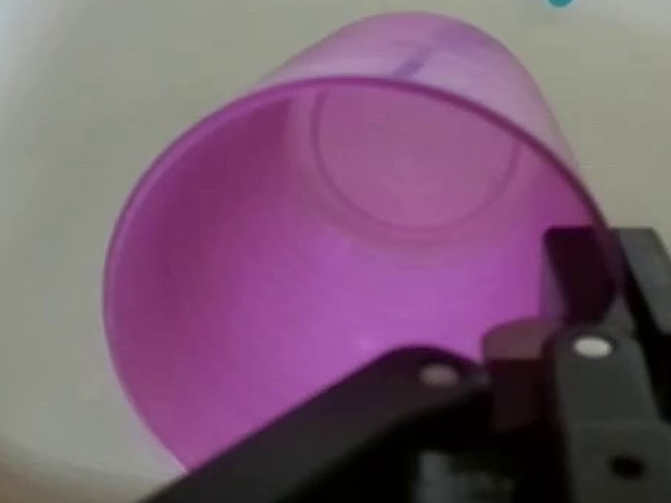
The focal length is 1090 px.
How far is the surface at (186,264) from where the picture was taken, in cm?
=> 18.7 centimeters
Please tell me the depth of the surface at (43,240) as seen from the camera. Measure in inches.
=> 19.9 inches
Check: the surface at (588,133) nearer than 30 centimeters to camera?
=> no
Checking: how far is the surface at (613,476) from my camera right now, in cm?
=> 9.6 centimeters
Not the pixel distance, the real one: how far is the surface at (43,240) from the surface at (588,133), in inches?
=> 10.5 inches
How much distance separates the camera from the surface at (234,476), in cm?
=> 10.5 centimeters
